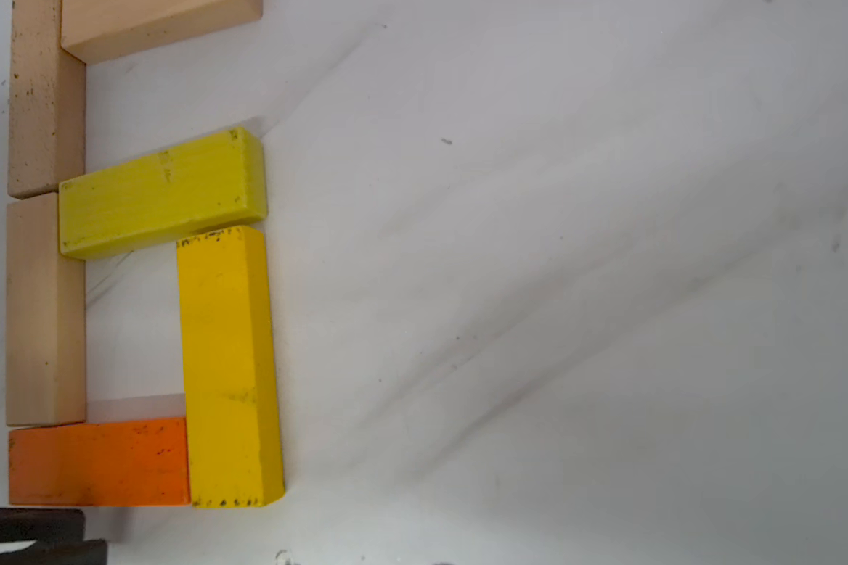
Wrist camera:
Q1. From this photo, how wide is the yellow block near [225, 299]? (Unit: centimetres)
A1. 3.3 cm.

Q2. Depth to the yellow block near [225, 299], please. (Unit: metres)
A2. 0.172 m.

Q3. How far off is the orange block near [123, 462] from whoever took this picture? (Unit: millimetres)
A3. 183 mm.

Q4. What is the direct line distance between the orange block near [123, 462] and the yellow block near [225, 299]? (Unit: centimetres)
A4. 7.1 cm.

